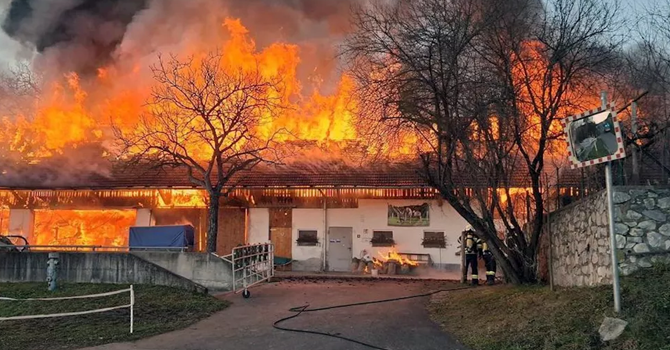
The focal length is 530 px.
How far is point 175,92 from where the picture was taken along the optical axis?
21.2 metres

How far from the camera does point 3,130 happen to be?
27.6 metres

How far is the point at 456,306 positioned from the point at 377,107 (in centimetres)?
523

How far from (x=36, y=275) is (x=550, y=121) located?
49.0 feet

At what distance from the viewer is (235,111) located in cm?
2027

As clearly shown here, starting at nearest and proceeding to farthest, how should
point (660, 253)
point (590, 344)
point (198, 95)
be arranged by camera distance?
1. point (590, 344)
2. point (660, 253)
3. point (198, 95)

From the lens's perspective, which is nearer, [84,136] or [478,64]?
[478,64]

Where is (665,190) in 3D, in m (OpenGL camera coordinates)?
(5.55, -0.26, -9.18)

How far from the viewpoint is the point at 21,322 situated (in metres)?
10.9

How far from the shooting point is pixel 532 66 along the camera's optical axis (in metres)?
12.9

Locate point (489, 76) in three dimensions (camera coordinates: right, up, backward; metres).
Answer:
(3.68, 2.36, -12.92)

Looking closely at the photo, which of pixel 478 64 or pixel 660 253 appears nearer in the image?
pixel 660 253

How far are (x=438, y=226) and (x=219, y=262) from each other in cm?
1080

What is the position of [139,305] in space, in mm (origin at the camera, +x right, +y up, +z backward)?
(-4637, -3099, -12395)

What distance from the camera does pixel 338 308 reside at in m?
12.5

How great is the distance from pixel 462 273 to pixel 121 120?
17903mm

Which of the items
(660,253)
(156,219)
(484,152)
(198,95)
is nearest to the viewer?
(660,253)

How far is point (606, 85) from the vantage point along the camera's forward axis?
1386 centimetres

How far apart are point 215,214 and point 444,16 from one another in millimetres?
9883

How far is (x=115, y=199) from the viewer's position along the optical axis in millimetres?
24090

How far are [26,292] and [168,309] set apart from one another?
4.82 m

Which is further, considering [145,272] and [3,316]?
[145,272]

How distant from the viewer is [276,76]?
25394 mm
